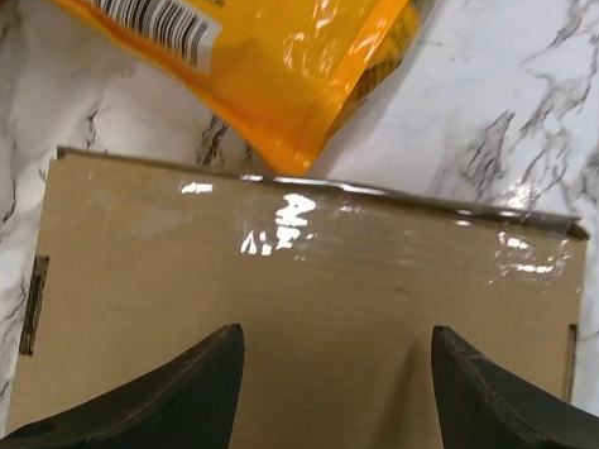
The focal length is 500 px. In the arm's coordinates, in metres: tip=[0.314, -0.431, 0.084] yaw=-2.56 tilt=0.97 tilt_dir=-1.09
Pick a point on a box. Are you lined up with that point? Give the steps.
Box: pixel (338, 276)
Spot straight below the gripper: (332, 338)
Error right in the picture ≈ 0.002 m
Error up in the picture ≈ 0.021 m
Picture right, in the arm's axes = (cos(yaw), sin(yaw)) = (cos(-2.56), sin(-2.56)) = (-0.836, -0.549)
Picture up, in the arm's axes = (-sin(yaw), cos(yaw)) = (0.549, -0.836)
Move = error right × picture right + error up × picture up = 0.002 × (-0.836, -0.549) + 0.021 × (0.549, -0.836) = (0.010, -0.019) m
Goal = tip + move = (0.314, -0.431) + (0.010, -0.019) = (0.324, -0.450) m
Length of the move = √(0.010² + (-0.019)²) = 0.021 m
Lined up (within 0.02 m)? 0.021 ≥ 0.02, so no
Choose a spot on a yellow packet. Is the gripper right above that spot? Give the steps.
Yellow packet: pixel (279, 46)
Spot straight below the gripper: (332, 338)
Error right in the picture ≈ -0.018 m
Error up in the picture ≈ 0.092 m
Picture right, in the arm's axes = (cos(yaw), sin(yaw)) = (cos(-2.56), sin(-2.56)) = (-0.836, -0.549)
Picture up, in the arm's axes = (-sin(yaw), cos(yaw)) = (0.549, -0.836)
Move = error right × picture right + error up × picture up = -0.018 × (-0.836, -0.549) + 0.092 × (0.549, -0.836) = (0.066, -0.067) m
Goal = tip + move = (0.314, -0.431) + (0.066, -0.067) = (0.380, -0.498) m
Length of the move = √(0.066² + (-0.067)²) = 0.094 m
Lined up (within 0.02 m)? 0.094 ≥ 0.02, so no
